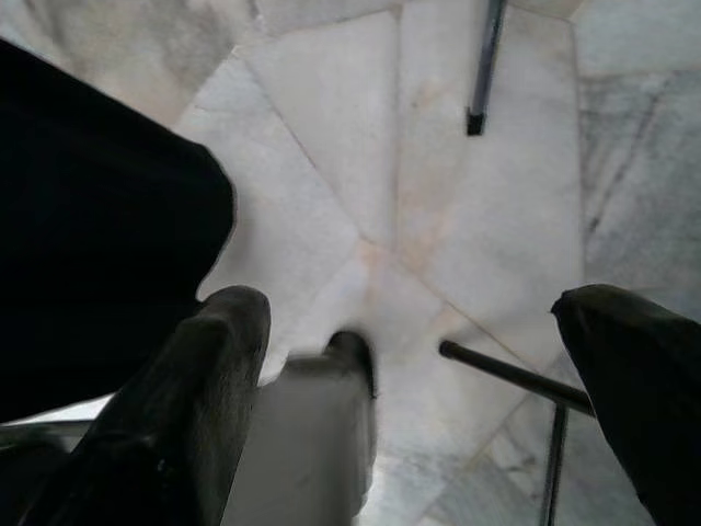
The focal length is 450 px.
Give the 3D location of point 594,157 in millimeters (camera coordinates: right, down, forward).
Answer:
(331, -137, 595)

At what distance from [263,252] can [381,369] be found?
9.51 inches

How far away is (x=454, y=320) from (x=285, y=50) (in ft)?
1.472

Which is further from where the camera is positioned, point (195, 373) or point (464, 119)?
point (464, 119)

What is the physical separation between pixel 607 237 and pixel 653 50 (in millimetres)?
251

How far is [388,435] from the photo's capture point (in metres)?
0.644

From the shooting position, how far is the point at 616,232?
599mm

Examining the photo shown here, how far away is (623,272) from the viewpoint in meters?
0.604

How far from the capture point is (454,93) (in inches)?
23.73

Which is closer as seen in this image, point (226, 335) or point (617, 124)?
point (226, 335)

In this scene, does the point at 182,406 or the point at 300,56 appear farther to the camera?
the point at 300,56

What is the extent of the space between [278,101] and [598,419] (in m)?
0.616

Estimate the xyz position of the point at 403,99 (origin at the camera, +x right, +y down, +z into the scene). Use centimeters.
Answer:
(7.4, -22.0, 61.1)

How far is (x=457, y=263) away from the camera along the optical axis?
61.7 centimetres

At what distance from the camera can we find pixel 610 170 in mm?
595

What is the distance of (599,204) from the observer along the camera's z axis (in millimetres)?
598

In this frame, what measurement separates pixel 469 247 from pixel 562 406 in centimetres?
24.1

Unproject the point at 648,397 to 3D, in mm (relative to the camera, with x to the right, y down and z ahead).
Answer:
(49, 23, 72)

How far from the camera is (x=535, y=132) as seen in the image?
1.964ft

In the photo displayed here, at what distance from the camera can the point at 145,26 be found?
633 millimetres

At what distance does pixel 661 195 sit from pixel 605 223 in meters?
0.080
